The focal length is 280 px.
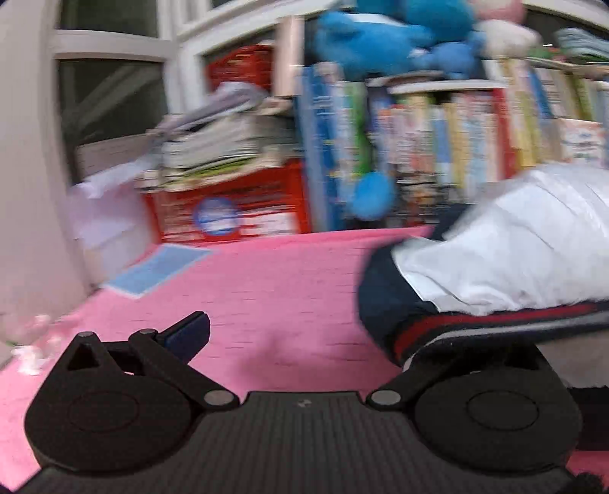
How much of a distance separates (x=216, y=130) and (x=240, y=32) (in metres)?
0.39

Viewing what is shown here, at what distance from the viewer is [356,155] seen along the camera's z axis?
43.9 cm

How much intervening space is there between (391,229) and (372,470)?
42.8 cm

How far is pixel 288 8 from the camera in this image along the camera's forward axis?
511mm

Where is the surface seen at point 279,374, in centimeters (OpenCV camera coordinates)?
(-1.9, 9.6, 20.3)

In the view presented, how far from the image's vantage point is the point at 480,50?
330 millimetres

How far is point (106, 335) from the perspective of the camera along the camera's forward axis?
28.2 centimetres

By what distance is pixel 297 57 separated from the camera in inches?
15.35

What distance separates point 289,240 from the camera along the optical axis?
0.47 metres

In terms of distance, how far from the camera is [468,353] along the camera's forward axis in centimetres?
7.7

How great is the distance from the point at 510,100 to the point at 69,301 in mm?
873

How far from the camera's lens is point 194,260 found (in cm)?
47.8

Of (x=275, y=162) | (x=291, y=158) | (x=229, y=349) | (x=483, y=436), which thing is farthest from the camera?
(x=291, y=158)

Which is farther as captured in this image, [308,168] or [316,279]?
[308,168]

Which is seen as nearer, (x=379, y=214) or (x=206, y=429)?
(x=206, y=429)

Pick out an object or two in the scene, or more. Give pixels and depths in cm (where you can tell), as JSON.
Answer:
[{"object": "red crate", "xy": [232, 213], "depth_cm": 50.9}, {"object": "garment", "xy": [506, 266]}, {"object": "pink cloth", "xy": [274, 281], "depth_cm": 35.4}]

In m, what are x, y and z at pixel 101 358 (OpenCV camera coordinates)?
(-0.063, 0.034, 0.067)

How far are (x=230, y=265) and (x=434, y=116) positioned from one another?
420 mm
